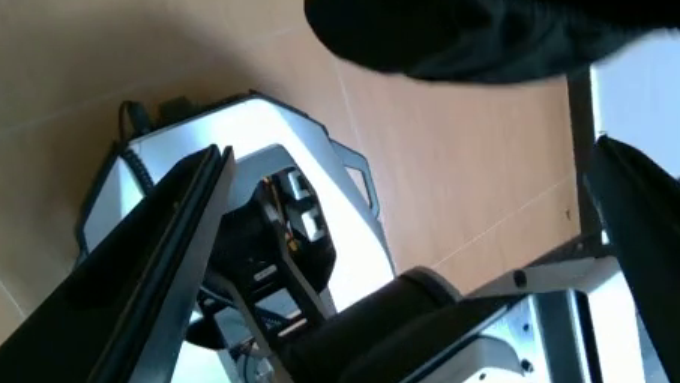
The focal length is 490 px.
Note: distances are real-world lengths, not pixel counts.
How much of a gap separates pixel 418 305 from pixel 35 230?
0.88m

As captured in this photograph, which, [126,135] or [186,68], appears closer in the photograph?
[126,135]

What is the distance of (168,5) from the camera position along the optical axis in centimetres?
100.9

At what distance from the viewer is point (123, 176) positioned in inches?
31.53

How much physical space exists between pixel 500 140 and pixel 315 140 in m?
0.83

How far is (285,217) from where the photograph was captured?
1084 mm

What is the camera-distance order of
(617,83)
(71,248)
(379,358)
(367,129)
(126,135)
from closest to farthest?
(379,358) < (126,135) < (71,248) < (367,129) < (617,83)

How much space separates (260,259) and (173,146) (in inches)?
10.82

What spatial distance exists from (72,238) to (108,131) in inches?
9.16

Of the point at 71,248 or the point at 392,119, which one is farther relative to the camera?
the point at 392,119

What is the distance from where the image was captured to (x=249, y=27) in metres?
1.10

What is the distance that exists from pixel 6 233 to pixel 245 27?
0.63m

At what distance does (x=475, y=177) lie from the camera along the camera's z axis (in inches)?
60.67

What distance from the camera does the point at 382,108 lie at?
4.303 feet

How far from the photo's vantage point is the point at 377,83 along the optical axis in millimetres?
1286

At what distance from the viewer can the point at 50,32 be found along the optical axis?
93.1cm

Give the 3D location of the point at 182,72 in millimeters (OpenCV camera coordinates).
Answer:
(-333, -253, 1057)

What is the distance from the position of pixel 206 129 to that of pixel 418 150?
71.3cm

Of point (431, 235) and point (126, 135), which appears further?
point (431, 235)

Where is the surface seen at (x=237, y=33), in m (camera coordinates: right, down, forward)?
(-0.223, -0.348, 1.087)

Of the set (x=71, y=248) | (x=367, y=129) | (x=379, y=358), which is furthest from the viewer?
(x=367, y=129)

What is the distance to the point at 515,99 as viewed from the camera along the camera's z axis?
154.5 centimetres

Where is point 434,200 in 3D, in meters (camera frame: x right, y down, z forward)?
(0.289, 0.026, 1.483)
